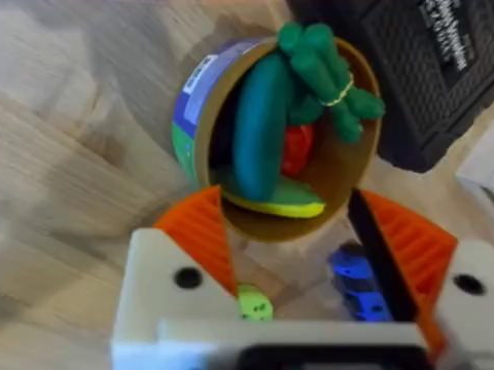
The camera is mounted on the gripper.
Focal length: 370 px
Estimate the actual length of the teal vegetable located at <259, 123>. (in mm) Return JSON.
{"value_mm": 91}

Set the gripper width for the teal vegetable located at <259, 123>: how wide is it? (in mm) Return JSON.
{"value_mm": 31}

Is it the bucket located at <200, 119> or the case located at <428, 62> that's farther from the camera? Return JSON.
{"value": "case"}

